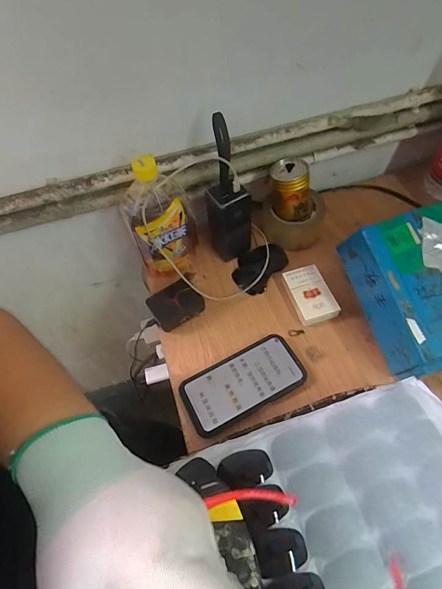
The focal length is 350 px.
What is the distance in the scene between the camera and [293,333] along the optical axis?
0.524 metres

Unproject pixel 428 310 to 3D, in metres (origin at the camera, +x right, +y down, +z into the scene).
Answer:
(0.244, 0.018, 0.415)

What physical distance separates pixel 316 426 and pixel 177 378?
211 mm

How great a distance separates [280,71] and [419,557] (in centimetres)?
55.8

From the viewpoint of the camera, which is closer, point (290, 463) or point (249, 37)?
point (290, 463)

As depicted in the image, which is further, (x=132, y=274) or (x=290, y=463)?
(x=132, y=274)

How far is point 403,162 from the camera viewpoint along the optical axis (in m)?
0.706

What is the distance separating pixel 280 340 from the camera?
0.507m

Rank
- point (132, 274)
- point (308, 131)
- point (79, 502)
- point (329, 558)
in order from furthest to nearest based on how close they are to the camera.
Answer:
point (132, 274)
point (308, 131)
point (329, 558)
point (79, 502)

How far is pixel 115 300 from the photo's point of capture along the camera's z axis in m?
0.797

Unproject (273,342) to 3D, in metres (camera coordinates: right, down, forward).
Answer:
(0.076, 0.070, 0.511)

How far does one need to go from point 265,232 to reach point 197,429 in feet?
1.104

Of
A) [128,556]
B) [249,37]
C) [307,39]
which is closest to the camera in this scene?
[128,556]

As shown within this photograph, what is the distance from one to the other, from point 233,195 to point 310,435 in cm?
33.1

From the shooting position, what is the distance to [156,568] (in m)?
0.152

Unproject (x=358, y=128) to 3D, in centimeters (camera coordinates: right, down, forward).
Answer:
(22.3, -26.9, 57.2)

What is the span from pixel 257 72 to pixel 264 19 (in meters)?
0.085

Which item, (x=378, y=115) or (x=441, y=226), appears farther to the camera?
(x=378, y=115)

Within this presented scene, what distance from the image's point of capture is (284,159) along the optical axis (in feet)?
1.836

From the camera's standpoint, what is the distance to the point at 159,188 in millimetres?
545

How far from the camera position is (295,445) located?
1.146ft

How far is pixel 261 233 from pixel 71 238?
1.071ft

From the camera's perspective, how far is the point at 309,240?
1.979ft
